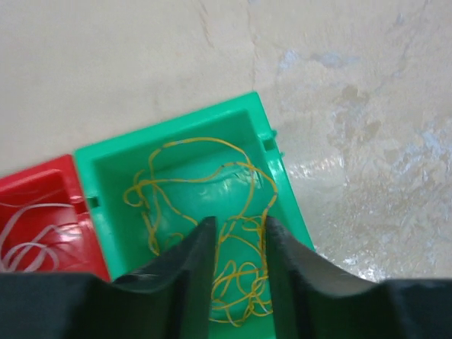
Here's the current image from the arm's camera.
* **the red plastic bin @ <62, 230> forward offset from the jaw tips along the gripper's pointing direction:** 53 millimeters.
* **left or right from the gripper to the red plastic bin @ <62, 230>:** Left.
